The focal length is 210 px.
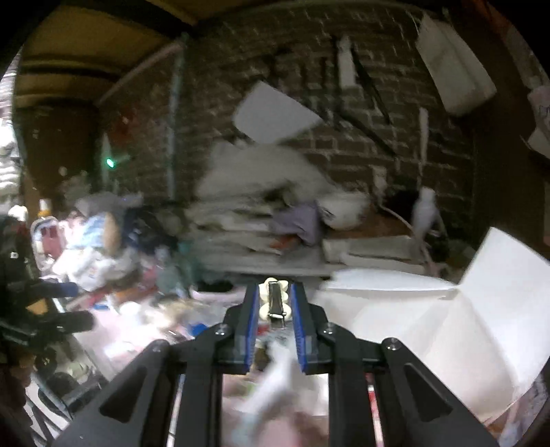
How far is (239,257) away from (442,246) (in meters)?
0.442

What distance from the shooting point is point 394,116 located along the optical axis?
52.4cm

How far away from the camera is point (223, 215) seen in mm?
481

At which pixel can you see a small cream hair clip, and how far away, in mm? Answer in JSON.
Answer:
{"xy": [273, 298], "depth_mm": 120}

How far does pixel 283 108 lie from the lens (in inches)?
25.02

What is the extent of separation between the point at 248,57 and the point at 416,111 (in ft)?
2.163

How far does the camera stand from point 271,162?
0.544m

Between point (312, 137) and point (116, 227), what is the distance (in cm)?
63.0

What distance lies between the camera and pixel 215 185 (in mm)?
563

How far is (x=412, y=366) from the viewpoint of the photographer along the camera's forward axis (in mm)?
49

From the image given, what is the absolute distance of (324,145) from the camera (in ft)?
2.075

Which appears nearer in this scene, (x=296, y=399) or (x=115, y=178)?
(x=296, y=399)

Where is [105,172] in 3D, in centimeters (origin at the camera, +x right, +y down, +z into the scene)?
(-122.5, -44.0, 110.0)

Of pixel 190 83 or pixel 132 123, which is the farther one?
pixel 132 123

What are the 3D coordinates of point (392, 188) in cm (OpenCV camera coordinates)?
(37.1, -14.3, 58.7)

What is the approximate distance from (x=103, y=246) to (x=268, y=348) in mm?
418

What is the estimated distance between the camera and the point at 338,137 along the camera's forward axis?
61.0cm

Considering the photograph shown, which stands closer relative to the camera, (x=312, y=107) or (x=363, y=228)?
(x=363, y=228)
